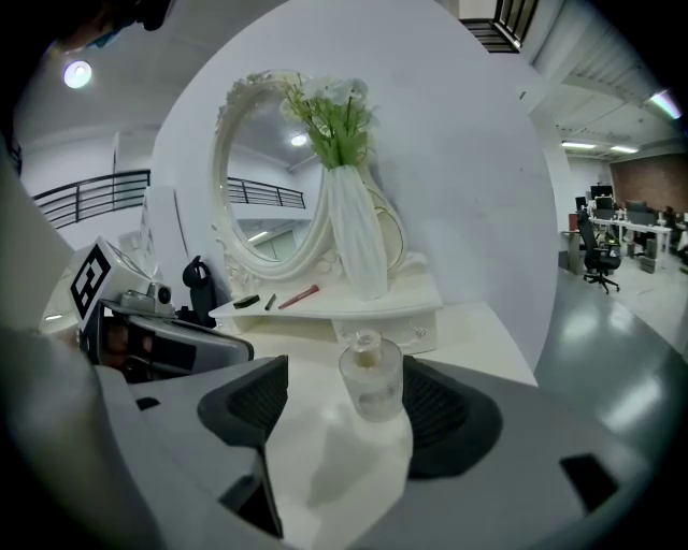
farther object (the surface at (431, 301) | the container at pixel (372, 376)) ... The surface at (431, 301)
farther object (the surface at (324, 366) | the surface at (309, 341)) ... The surface at (309, 341)
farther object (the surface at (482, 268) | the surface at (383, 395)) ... The surface at (482, 268)
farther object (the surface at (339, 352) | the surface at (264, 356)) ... The surface at (264, 356)
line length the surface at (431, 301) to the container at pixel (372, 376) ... 5.0 inches
